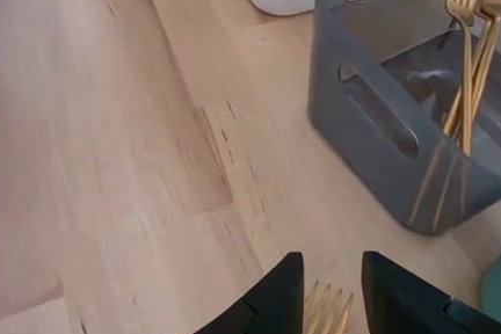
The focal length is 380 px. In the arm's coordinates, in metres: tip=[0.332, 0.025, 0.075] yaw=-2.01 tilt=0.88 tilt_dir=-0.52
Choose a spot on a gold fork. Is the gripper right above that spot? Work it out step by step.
Gold fork: at (320, 331)
Where the gripper would land: (304, 326)
Offset right in the picture ≈ 0.008 m
Offset up in the picture ≈ -0.002 m
Picture right, in the arm's axes = (cos(yaw), sin(yaw)) = (cos(-2.01), sin(-2.01)) = (-0.425, -0.905)
Picture up, in the arm's axes = (-sin(yaw), cos(yaw)) = (0.905, -0.425)
Move = offset right × picture right + offset up × picture up = 0.008 × (-0.425, -0.905) + (-0.002) × (0.905, -0.425) = (-0.005, -0.006) m
Goal = tip + move = (0.332, 0.025) + (-0.005, -0.006) = (0.327, 0.019) m
Distance to move = √((-0.005)² + (-0.006)²) = 0.008 m
Lined up (within 0.02 m)? 0.008 < 0.02, so yes
